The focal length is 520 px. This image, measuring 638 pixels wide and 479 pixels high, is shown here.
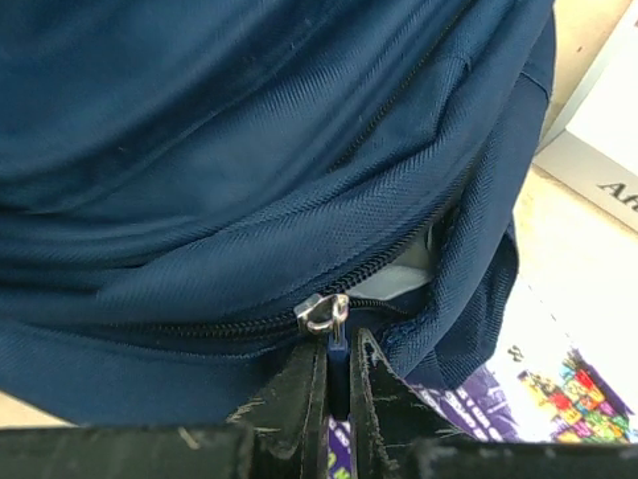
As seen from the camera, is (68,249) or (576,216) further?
(576,216)

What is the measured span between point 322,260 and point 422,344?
4.1 centimetres

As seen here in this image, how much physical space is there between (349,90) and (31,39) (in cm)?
7.5

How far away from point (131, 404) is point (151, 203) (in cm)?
5.7

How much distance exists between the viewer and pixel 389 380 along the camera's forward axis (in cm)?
9.9

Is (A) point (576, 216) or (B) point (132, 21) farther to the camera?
(A) point (576, 216)

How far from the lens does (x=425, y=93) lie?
0.468 feet

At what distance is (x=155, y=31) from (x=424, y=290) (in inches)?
3.82

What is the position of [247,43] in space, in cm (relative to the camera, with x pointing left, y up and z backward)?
(1.7, 4.7, -13.0)

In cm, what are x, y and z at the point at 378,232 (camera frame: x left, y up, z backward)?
(-1.5, 0.2, -12.9)

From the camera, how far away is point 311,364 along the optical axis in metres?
0.110

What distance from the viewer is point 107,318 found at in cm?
13.0

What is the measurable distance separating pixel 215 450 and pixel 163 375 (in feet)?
0.383

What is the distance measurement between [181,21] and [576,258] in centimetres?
20.5

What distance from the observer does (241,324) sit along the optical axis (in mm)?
131

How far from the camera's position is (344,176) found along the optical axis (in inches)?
5.12

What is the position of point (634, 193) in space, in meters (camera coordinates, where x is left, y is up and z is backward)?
(-0.142, 0.021, -0.228)

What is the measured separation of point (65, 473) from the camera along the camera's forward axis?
32 millimetres

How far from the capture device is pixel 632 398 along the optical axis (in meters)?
0.233

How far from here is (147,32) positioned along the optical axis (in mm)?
125
